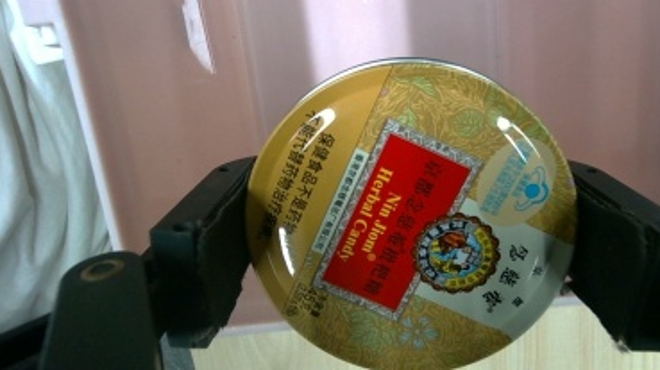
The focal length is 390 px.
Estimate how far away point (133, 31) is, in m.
0.219
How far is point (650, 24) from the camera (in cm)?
21.1
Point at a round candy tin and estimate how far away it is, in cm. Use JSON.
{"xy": [412, 213], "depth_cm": 7.2}
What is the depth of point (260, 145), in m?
0.231
